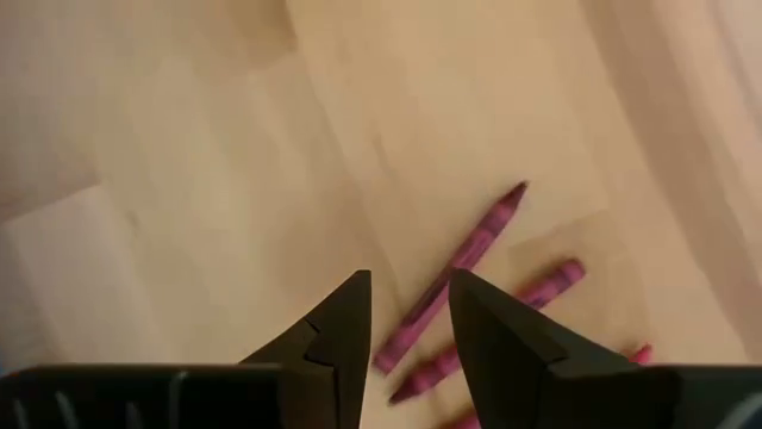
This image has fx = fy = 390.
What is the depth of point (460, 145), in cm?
15.3
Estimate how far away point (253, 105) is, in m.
0.15
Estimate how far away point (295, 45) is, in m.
0.15
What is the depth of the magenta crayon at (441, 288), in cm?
15.4
